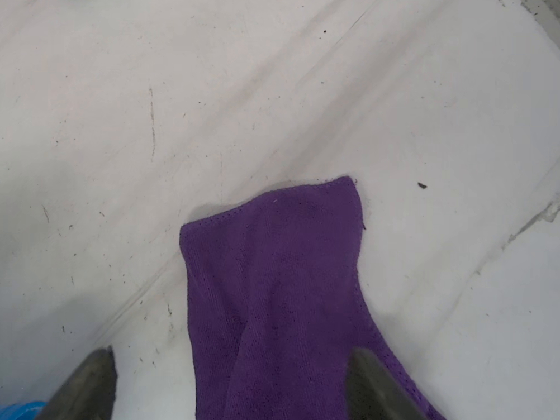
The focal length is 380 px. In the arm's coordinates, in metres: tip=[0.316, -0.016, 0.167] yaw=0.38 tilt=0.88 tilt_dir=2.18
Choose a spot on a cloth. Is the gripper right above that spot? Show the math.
Cloth: at (277, 315)
Where the gripper would land: (295, 343)
Offset right in the image ≈ -0.010 m
Offset up in the image ≈ 0.014 m
Image right, in the arm's axes = (cos(yaw), sin(yaw)) = (cos(0.38), sin(0.38)) = (0.929, 0.371)
Image up, in the arm's axes = (-sin(yaw), cos(yaw)) = (-0.371, 0.929)
Move = offset right × image right + offset up × image up = -0.010 × (0.929, 0.371) + 0.014 × (-0.371, 0.929) = (-0.014, 0.009) m
Target = tip + move = (0.316, -0.016) + (-0.014, 0.009) = (0.302, -0.007) m
Length of the move = √((-0.014)² + 0.009²) = 0.017 m
Lined up (within 0.02 m)? 0.017 < 0.02, so yes
